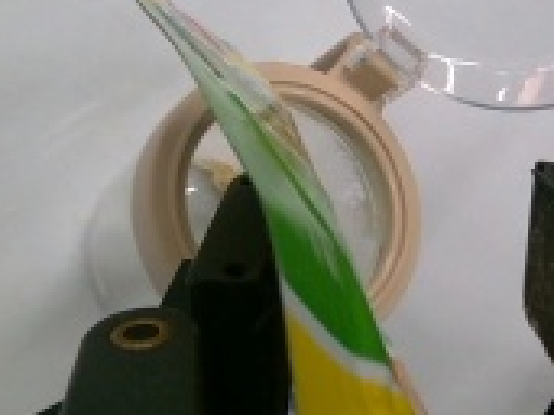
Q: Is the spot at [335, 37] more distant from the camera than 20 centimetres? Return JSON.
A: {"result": true}
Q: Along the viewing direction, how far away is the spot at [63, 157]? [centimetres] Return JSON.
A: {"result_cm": 25.9}
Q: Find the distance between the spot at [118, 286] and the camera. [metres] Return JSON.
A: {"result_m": 0.257}
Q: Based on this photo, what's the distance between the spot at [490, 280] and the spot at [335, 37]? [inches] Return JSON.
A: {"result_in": 5.3}
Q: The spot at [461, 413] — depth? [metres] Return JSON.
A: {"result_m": 0.305}
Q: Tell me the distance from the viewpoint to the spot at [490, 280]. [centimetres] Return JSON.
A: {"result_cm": 32.6}
